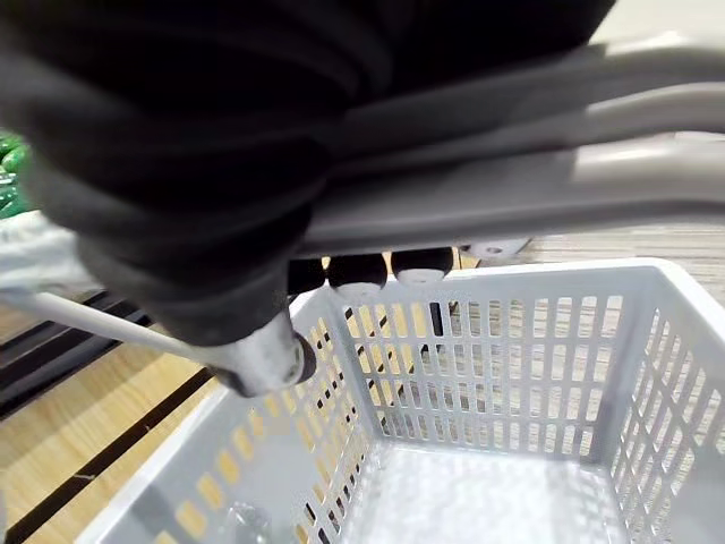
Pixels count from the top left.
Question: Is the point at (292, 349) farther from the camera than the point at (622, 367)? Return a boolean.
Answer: False

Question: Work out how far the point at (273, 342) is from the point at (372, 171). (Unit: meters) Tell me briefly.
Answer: 0.044 m or so.

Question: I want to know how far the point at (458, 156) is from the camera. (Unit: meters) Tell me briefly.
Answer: 0.056 m or so.

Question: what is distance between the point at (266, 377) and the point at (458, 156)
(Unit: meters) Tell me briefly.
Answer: Best guess: 0.066 m.

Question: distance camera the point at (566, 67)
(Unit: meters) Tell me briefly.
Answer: Approximately 0.047 m.

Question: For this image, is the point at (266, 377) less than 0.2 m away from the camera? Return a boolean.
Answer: True

